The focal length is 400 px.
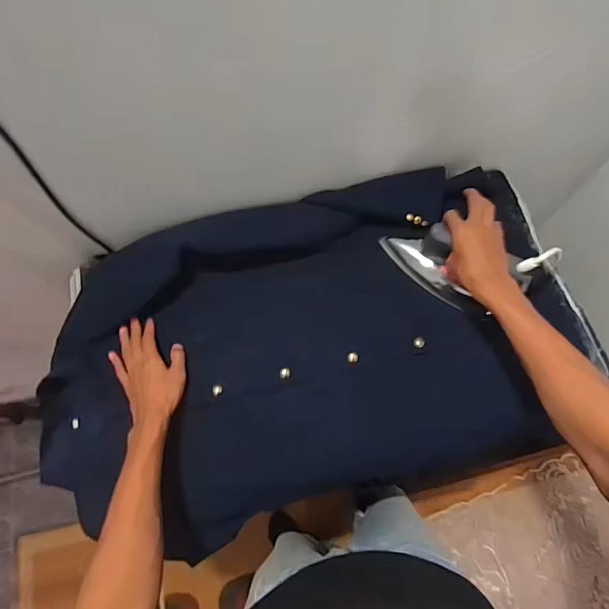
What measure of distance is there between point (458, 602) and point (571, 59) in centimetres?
85.1

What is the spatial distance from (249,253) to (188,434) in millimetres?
308

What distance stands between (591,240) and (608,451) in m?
0.524

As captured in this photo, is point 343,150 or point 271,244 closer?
point 343,150

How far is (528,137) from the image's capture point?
2.450ft

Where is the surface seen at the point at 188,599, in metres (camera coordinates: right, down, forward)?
(-0.379, 0.969, 1.358)

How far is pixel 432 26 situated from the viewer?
459 mm

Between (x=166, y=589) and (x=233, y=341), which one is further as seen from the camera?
(x=166, y=589)

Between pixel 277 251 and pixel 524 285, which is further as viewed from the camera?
pixel 277 251

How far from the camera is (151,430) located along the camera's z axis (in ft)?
1.710

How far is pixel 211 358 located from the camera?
0.663 m

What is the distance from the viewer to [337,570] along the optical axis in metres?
0.493

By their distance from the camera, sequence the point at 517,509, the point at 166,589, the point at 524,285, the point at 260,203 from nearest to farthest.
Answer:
the point at 524,285 → the point at 260,203 → the point at 517,509 → the point at 166,589

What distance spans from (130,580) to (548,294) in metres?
0.669

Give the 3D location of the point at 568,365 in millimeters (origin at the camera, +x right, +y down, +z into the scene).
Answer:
(268, 61, 393)

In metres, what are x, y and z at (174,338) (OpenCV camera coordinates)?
(-0.206, 0.053, 0.646)

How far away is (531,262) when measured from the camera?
20.34 inches

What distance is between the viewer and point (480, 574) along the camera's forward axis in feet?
2.924

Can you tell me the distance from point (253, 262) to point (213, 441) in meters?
0.299

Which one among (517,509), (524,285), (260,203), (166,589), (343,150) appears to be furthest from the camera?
(166,589)

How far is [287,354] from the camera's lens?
2.327 feet

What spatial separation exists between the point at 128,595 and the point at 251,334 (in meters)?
0.380

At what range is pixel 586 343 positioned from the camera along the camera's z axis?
1.932 feet
